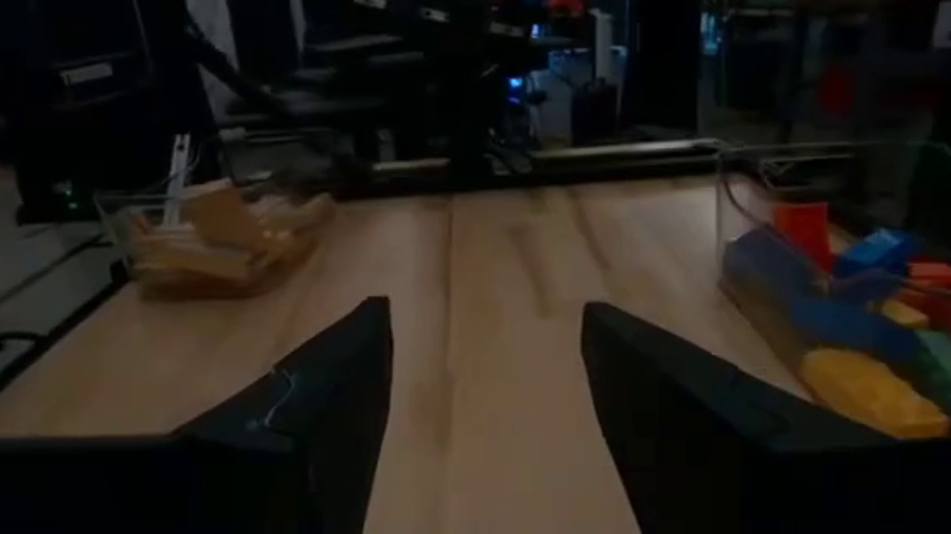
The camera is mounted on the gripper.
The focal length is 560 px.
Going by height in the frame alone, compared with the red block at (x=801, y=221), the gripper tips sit lower.
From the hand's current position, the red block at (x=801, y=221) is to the right.
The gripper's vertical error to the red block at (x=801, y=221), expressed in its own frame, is 9.0 cm down.
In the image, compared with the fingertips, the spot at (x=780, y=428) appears lower.
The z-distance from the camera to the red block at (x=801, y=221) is 42.6 cm.
